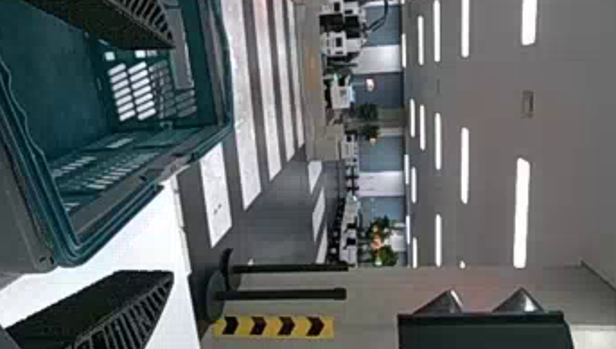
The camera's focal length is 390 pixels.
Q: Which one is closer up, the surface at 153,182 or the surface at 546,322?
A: The surface at 153,182.
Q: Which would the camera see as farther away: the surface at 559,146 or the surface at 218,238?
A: The surface at 559,146.
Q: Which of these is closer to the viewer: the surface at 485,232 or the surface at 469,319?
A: The surface at 469,319.
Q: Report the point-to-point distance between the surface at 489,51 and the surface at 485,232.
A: 2.47 metres.
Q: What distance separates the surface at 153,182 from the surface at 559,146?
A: 3.72 metres.
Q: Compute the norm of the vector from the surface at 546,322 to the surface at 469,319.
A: 0.32 metres.
